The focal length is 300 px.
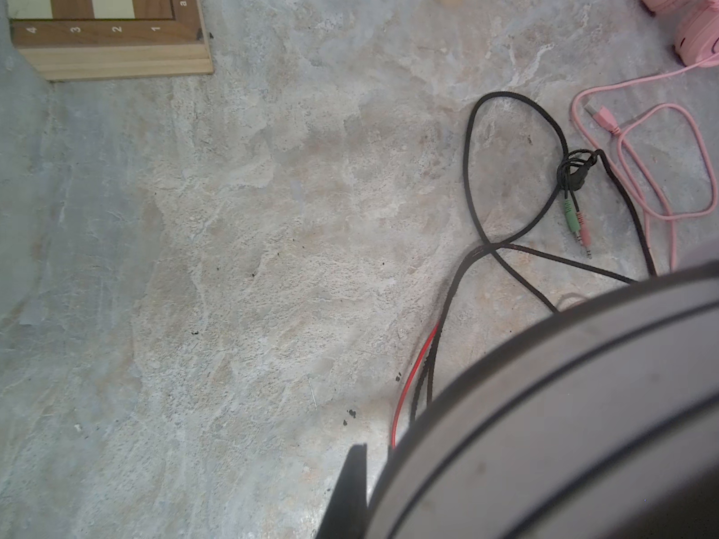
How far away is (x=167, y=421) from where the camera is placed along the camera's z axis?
21.7cm

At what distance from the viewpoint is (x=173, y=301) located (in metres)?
0.234

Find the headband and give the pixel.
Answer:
(607,420)

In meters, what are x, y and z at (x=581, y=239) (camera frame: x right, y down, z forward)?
(0.236, -0.029, 0.312)

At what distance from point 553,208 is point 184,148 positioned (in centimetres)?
35.9

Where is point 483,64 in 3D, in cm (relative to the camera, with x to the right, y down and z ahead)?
(13.8, -21.0, 33.9)

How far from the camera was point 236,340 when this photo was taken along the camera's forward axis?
0.773ft

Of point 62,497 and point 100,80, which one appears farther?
point 100,80

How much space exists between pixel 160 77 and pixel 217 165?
0.084 meters

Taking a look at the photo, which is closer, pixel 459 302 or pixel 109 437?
pixel 109 437

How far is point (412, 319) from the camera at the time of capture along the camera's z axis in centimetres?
26.4

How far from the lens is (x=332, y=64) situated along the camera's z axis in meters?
0.302

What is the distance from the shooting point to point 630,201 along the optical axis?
1.101 ft

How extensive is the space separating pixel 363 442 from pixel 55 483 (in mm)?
207

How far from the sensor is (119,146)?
0.821 ft

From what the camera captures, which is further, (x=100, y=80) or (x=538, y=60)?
(x=538, y=60)

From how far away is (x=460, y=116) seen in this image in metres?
0.319

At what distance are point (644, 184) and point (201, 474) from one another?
52.6cm
